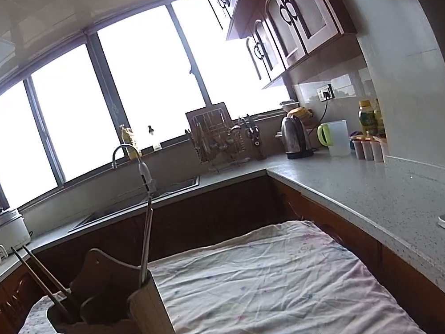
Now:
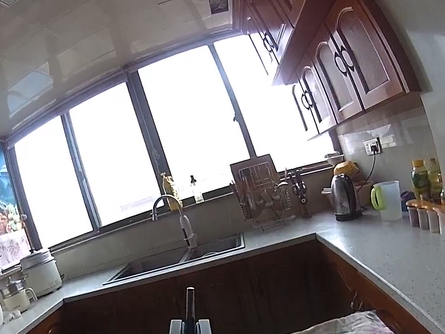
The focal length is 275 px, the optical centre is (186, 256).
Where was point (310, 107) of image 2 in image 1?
[262, 57]
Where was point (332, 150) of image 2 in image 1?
[288, 98]
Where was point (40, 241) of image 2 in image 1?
[7, 201]
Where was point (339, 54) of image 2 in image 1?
[284, 6]
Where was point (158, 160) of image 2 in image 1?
[117, 114]
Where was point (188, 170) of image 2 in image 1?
[146, 121]
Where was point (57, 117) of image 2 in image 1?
[20, 82]
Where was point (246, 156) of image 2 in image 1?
[202, 105]
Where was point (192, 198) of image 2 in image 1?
[150, 148]
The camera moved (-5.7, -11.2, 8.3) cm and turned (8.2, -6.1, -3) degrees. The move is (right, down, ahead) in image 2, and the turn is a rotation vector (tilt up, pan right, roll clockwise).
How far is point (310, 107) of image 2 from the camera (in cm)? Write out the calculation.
Same point in image 1: (262, 57)
Lens distortion: too large to triangulate
Depth ~ 130.1 cm
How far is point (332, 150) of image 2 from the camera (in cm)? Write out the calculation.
Same point in image 1: (288, 98)
Lens distortion: too large to triangulate
Depth ~ 169.9 cm
